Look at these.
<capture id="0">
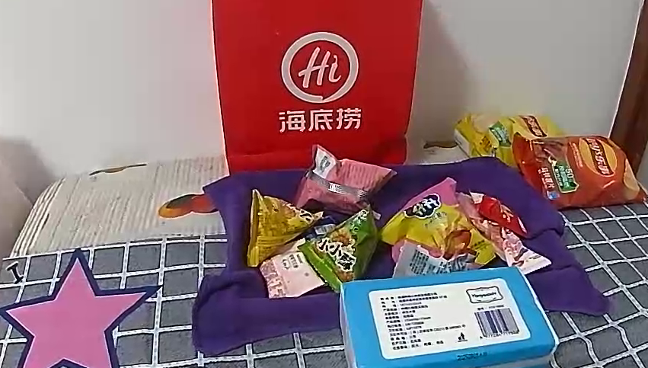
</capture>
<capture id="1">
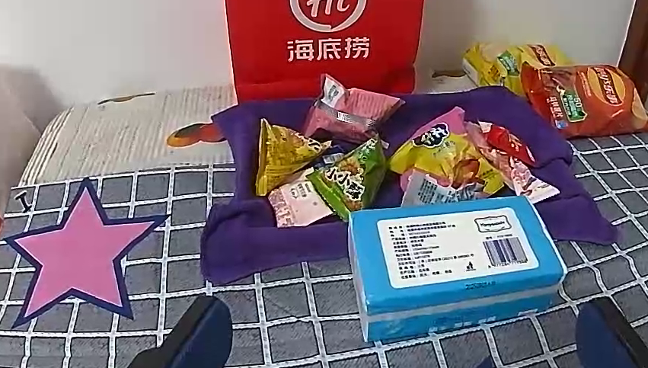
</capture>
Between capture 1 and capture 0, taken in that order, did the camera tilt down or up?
up
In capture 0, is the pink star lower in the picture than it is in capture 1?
yes
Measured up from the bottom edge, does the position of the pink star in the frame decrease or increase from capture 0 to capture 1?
increase
